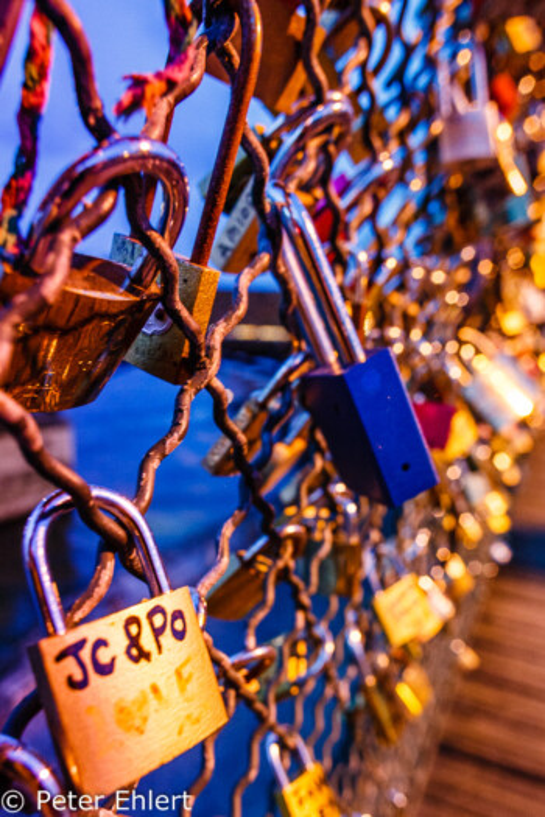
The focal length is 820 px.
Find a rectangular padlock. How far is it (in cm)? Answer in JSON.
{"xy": [351, 378], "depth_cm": 21.3}
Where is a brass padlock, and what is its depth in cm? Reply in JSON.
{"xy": [120, 668], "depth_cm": 15.2}
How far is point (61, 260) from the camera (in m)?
0.145
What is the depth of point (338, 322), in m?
0.222
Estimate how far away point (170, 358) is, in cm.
19.2
